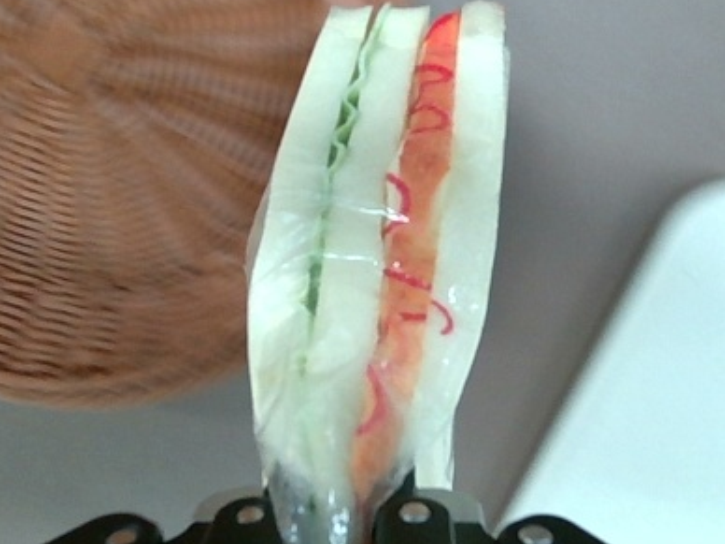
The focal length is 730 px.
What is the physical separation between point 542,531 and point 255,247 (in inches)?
3.03

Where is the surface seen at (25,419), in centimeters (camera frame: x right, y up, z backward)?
(-17.6, -7.7, -39.7)

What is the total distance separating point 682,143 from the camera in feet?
1.007

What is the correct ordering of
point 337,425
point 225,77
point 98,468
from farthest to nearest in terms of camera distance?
point 98,468 > point 225,77 > point 337,425

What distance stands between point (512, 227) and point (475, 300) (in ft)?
0.646

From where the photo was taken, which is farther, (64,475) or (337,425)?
(64,475)

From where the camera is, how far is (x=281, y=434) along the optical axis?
0.426ft

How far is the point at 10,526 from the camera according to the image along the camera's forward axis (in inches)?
16.67

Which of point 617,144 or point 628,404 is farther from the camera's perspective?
point 628,404

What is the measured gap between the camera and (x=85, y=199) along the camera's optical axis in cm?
33.3

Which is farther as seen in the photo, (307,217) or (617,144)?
(617,144)

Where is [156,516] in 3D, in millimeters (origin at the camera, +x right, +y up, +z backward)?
(-112, -133, -411)

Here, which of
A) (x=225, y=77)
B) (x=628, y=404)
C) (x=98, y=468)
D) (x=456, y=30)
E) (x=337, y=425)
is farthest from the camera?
(x=98, y=468)

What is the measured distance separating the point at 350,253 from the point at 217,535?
5.5 centimetres

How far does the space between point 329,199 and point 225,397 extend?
0.250m

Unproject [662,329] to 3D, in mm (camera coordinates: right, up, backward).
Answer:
(142, -27, -336)

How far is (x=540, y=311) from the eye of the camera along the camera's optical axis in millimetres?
342

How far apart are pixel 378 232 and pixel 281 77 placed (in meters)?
0.177

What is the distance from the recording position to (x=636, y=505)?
37.3cm

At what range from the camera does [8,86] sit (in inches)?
12.52

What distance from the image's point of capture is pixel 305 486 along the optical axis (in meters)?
0.127

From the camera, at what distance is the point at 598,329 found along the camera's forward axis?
1.124 feet

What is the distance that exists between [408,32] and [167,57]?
0.522ft
